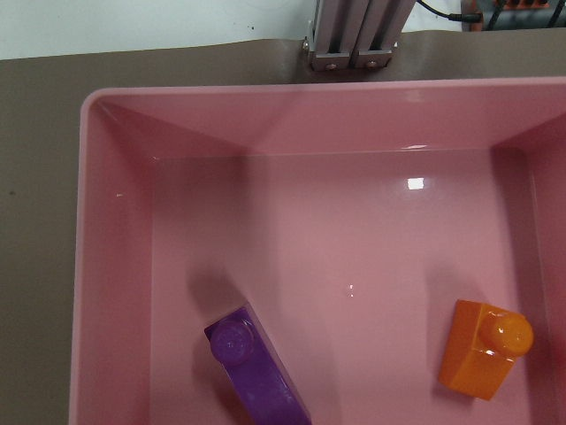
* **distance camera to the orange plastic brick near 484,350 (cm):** 27.3
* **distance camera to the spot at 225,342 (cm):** 25.5
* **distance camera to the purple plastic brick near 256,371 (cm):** 27.0
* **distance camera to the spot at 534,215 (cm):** 32.7
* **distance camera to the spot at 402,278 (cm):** 31.8
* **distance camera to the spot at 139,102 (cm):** 24.4
